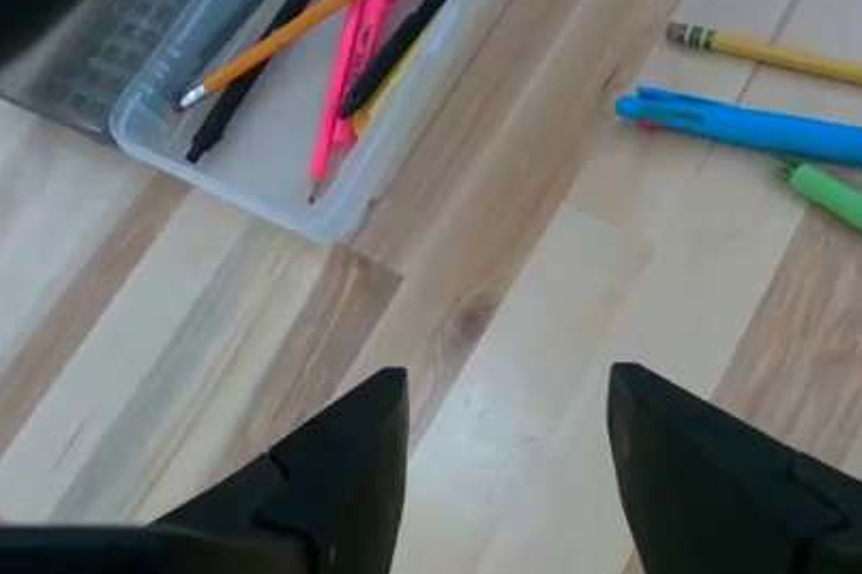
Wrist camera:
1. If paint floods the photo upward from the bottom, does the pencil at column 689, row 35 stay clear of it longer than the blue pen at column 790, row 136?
yes
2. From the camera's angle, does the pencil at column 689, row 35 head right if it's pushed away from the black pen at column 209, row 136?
yes
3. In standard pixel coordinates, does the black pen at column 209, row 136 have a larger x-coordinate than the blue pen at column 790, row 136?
no
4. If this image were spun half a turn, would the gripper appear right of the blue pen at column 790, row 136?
yes
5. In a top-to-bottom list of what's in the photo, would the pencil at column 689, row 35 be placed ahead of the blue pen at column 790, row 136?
yes
